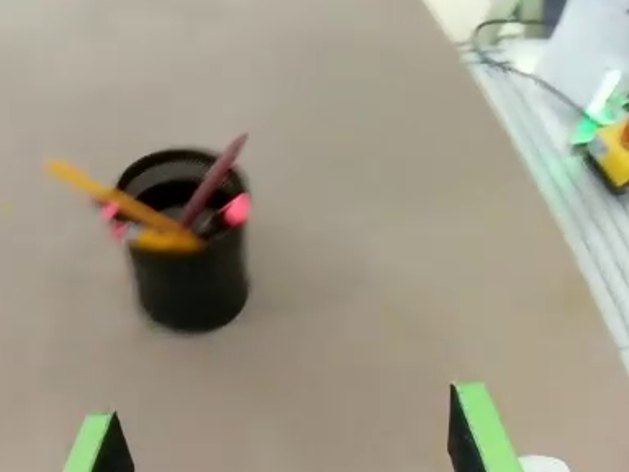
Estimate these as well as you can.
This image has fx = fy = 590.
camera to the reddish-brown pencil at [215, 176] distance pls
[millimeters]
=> Approximately 358 millimeters.
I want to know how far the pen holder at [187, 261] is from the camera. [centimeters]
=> Approximately 33.7 centimeters.
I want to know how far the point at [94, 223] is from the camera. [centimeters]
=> It's 45.0 centimeters away.
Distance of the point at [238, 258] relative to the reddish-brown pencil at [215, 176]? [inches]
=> That's roughly 2.1 inches.
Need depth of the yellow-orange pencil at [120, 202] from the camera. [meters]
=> I'd say 0.321 meters.
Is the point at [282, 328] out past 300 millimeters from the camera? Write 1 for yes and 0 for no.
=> 1
